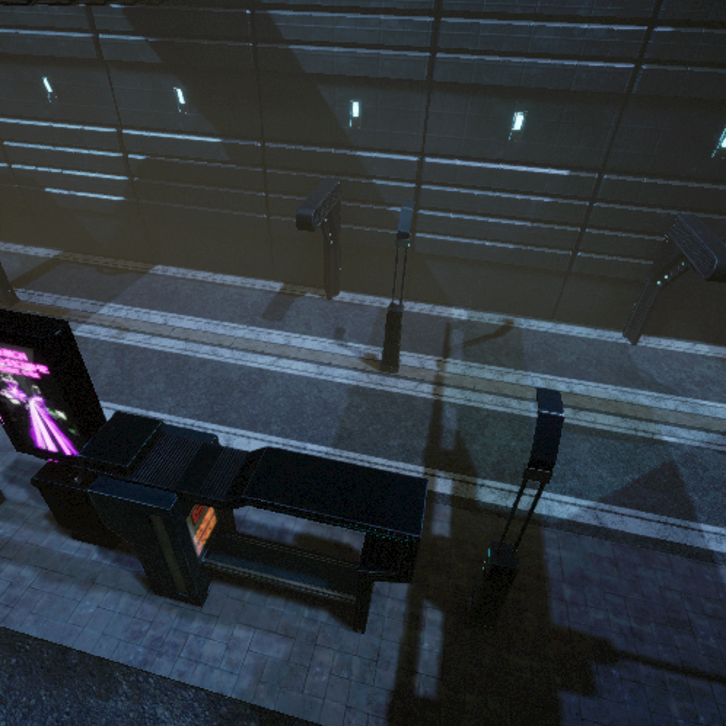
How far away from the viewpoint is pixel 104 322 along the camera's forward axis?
17643 mm

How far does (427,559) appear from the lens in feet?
36.3

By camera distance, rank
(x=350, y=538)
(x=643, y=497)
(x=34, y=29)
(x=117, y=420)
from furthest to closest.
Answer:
(x=34, y=29)
(x=643, y=497)
(x=350, y=538)
(x=117, y=420)

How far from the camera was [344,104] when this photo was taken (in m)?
15.7

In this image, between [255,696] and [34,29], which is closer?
[255,696]

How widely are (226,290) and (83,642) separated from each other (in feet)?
44.6

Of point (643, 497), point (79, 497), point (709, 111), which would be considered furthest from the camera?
point (709, 111)

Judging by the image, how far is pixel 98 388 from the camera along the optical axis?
14895 millimetres

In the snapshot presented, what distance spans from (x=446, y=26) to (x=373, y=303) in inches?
392

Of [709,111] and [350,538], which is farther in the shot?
[709,111]

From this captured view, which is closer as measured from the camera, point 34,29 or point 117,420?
point 117,420

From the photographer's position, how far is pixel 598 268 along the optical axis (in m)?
17.2

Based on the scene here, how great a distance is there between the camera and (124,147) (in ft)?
60.0

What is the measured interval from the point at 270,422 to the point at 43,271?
1454cm

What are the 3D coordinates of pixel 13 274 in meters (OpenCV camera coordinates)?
(-15.57, -3.96, 20.20)

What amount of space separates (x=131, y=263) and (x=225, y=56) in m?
10.5

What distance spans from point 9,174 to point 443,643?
80.7 ft

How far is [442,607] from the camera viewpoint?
33.7 ft

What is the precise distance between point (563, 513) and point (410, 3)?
15083 millimetres

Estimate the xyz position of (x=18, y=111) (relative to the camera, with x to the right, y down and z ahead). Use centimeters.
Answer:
(-1424, -1039, 1830)

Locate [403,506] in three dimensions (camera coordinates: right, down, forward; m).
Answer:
(0.63, 2.30, 7.71)

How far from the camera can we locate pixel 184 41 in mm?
15265

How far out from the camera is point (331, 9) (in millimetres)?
14043
